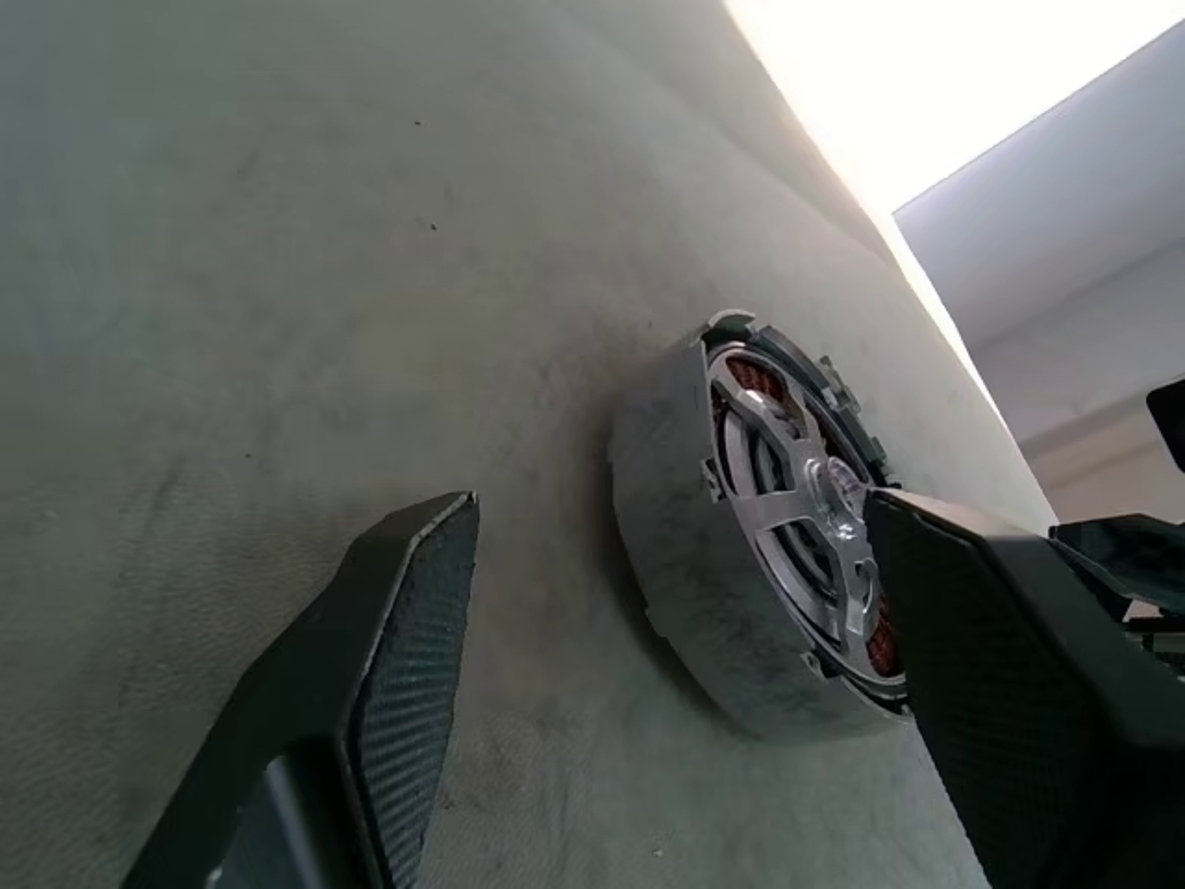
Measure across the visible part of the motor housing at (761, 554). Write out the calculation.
Physical span: about 9.9 cm
Edge pixels: (734, 309), (782, 743)
Apparent span = sqrt((782 - 734)^2 + (743 - 309)^2) = 437 px
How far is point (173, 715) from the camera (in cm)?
7.6
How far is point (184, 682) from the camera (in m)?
0.078
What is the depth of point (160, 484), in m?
0.087
